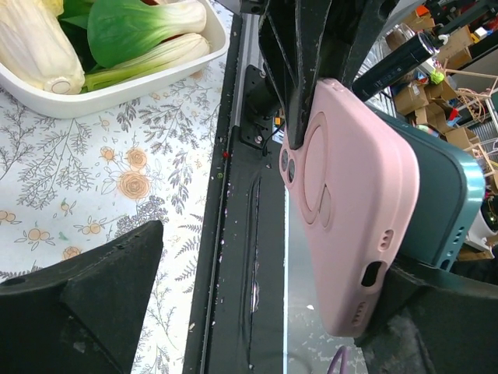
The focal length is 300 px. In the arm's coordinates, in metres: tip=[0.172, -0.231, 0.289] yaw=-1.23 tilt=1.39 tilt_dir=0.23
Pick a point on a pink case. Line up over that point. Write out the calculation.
Pink case: pixel (353, 186)
Spot straight below the gripper: (246, 229)
Gap right in the picture ≈ -0.003 m
Gap up in the picture ≈ -0.008 m (measured in the arm's xy plane; from this camera angle, the point appears above the landing spot)
Picture right, in the arm's axes = (cos(yaw), sin(yaw)) = (cos(-1.23), sin(-1.23)) = (0.334, -0.942)
Picture up, in the arm's axes = (-sin(yaw), cos(yaw)) = (0.942, 0.334)
Move = gap right × picture right + gap up × picture up = -0.003 × (0.334, -0.942) + (-0.008) × (0.942, 0.334) = (-0.009, 0.000) m
Target = tip + move = (0.172, -0.231) + (-0.009, 0.000) = (0.163, -0.231) m
Length of the move = √((-0.009)² + 0.000²) = 0.009 m
Lined up to begin with (within 0.02 m)? 0.009 < 0.02, so yes
